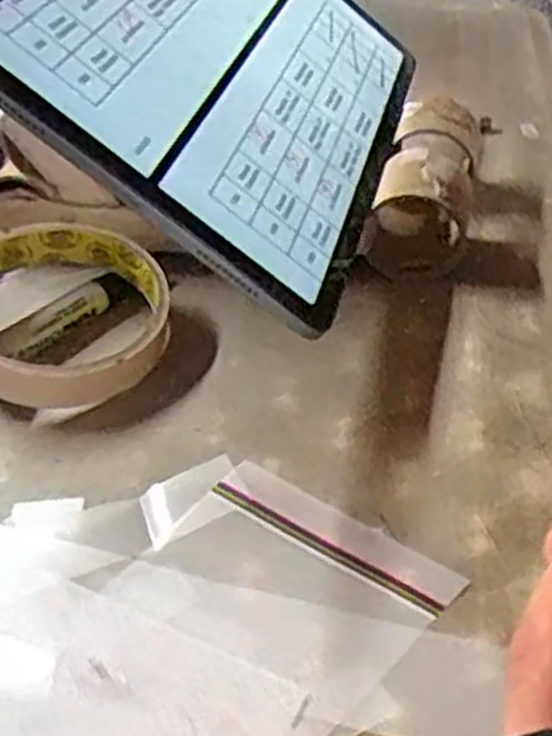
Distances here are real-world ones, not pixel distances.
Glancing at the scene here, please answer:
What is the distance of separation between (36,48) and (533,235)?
0.759ft

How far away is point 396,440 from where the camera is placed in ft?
1.053

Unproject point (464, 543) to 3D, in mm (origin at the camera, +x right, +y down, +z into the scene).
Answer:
(58, 54, 281)

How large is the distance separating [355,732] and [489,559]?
68 millimetres

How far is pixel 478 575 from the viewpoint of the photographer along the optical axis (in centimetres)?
27.2

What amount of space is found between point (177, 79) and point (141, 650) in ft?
0.674

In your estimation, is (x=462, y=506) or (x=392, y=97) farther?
(x=392, y=97)

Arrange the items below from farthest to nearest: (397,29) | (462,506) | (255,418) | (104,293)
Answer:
(397,29) → (104,293) → (255,418) → (462,506)

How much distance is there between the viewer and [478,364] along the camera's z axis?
34.9cm

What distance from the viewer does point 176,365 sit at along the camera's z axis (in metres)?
0.364

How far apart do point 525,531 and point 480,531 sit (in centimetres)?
1.4

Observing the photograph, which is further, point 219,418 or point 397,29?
point 397,29

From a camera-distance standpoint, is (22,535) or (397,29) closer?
(22,535)

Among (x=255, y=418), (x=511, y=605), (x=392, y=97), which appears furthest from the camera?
(x=392, y=97)

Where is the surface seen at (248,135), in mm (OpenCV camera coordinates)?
(-10, -90, 354)

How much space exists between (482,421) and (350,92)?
18.6 cm

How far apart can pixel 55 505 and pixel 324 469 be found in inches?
3.56

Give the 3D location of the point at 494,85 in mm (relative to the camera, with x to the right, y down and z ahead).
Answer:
(136, -176, 562)

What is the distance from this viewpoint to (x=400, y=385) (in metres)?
0.342

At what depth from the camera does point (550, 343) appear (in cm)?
35.4

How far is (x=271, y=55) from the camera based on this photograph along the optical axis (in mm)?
401

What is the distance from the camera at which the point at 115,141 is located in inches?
11.94

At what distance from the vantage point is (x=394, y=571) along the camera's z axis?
10.90 inches
